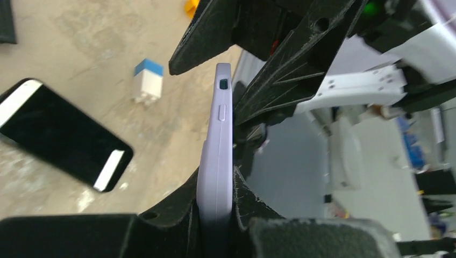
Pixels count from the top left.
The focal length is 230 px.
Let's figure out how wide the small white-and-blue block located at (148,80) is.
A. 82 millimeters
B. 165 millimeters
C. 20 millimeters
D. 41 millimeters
D
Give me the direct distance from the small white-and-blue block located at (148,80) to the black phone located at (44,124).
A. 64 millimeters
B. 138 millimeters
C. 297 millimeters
B
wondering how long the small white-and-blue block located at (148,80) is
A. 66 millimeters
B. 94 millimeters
A
